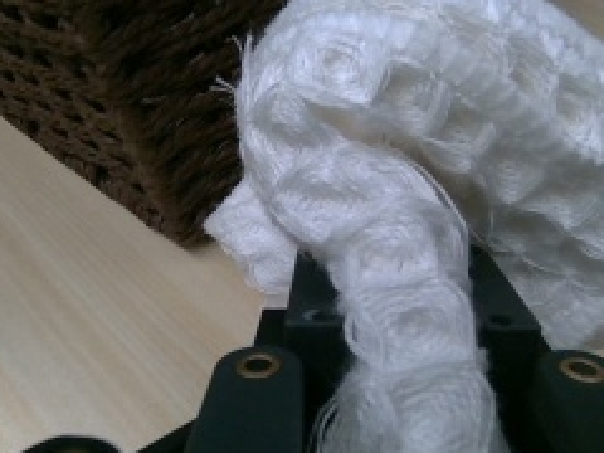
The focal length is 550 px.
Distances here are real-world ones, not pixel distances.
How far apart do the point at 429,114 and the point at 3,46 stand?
0.18 m

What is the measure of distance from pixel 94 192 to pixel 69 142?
0.02 meters

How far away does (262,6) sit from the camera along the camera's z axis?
0.18 meters

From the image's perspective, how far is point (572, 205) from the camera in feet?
0.28

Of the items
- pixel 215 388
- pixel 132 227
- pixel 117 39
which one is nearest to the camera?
pixel 215 388

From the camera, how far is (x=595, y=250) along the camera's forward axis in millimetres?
87

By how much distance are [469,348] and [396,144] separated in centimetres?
3.2

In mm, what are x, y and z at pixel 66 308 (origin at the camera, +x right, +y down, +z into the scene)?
(-82, 29, 196)

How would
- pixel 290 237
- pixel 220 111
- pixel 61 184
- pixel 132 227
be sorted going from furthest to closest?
pixel 61 184, pixel 132 227, pixel 220 111, pixel 290 237

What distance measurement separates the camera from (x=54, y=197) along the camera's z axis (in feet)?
0.77

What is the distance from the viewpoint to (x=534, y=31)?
3.16 inches

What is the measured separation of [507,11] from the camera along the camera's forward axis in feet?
0.26

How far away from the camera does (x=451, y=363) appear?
6.8 cm

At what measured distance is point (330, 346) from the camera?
3.01 inches

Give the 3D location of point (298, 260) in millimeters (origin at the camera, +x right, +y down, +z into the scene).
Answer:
(0, 6, 93)

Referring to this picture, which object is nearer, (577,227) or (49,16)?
(577,227)

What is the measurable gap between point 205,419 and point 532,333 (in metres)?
0.04

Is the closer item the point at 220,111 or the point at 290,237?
the point at 290,237

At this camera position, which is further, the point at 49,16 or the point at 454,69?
the point at 49,16

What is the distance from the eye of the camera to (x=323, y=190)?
8.4cm

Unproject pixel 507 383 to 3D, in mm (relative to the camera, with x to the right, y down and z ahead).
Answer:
(29, 22, 74)

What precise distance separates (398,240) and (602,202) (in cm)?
3.4
